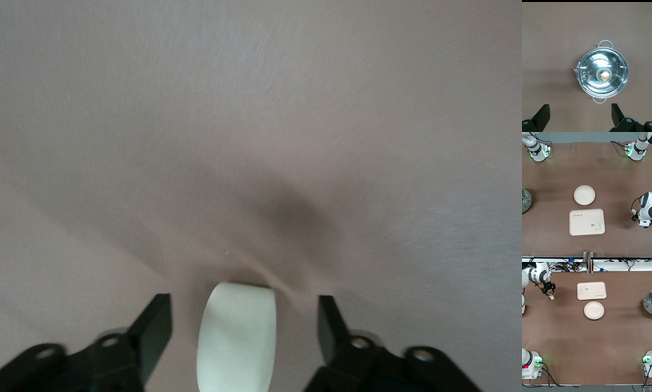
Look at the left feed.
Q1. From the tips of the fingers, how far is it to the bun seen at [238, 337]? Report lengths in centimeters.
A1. 1.9

